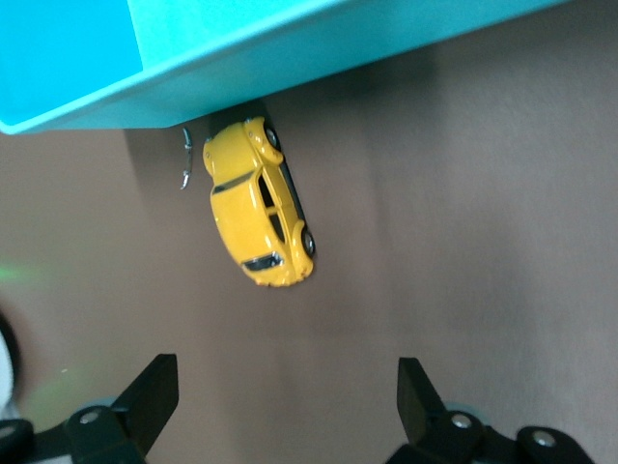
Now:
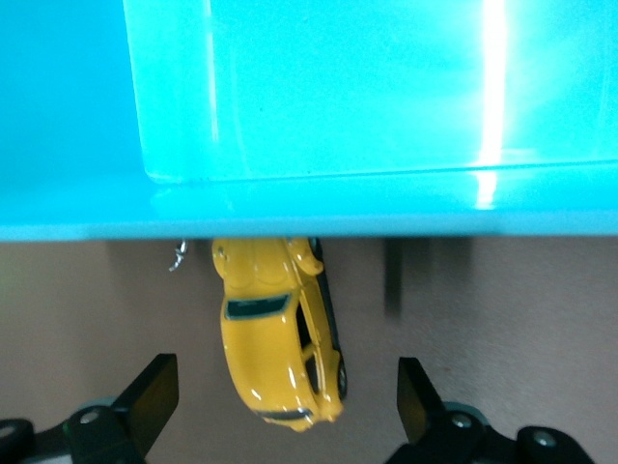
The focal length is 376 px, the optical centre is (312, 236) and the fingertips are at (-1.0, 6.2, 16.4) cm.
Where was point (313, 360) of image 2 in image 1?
[276, 216]
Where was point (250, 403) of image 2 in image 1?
[238, 253]
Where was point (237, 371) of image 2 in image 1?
[223, 231]
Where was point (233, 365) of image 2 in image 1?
[222, 227]
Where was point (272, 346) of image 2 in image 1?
[245, 205]
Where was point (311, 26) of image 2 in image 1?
out of view
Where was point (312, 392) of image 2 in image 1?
[278, 238]
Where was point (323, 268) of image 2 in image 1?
[282, 157]
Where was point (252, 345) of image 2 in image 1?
[231, 207]
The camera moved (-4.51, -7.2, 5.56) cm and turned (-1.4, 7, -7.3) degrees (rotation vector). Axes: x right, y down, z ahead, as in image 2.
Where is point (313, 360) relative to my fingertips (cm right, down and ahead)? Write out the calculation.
Match in image 1: (276, 216)
Lens distortion: small
With the camera's turn undone = (276, 216) rotated by (1.4, -7, 7.3) degrees = (232, 199)
Disparity in y = 199 - 360 = -161 px
Pixels from centre = 199 - 236 = -37 px
Depth = (focal length * move down - pixels from centre * move ahead) / disparity = (376 * (-7.2) - (-37) * 5.56) / (-161) = (-2707.2 - (-205.72)) / (-161) = -2501.48 / (-161) = 15.5 cm
Right of the camera = (x - centre x) * depth / focal length = (313 - 312) * 15.5 / 376 = 0.0 cm
Down from the camera = (y - centre y) * depth / focal length = (360 - 236) * 15.5 / 376 = 5.1 cm
From the fingertips = (right, down, depth) - fingertips = (0.0, 5.1, 15.5) - (-1.0, 6.2, 16.4) = (1.0, -1.1, -0.9) cm
Between the fingers? maybe
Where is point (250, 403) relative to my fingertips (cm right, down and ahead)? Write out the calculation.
Match in image 1: (238, 253)
Lens distortion: small
With the camera's turn undone = (238, 253) rotated by (1.4, -7, 7.3) degrees = (188, 231)
Disparity in y = 231 - 403 = -172 px
Pixels from centre = 231 - 236 = -5 px
Depth = (focal length * move down - pixels from centre * move ahead) / disparity = (376 * (-7.2) - (-5) * 5.56) / (-172) = (-2707.2 - (-27.8)) / (-172) = -2679.4 / (-172) = 15.6 cm
Right of the camera = (x - centre x) * depth / focal length = (250 - 312) * 15.6 / 376 = -2.6 cm
Down from the camera = (y - centre y) * depth / focal length = (403 - 236) * 15.6 / 376 = 6.9 cm
From the fingertips = (right, down, depth) - fingertips = (-2.6, 6.9, 15.6) - (-1.0, 6.2, 16.4) = (-1.6, 0.7, -0.8) cm
Between the fingers? yes
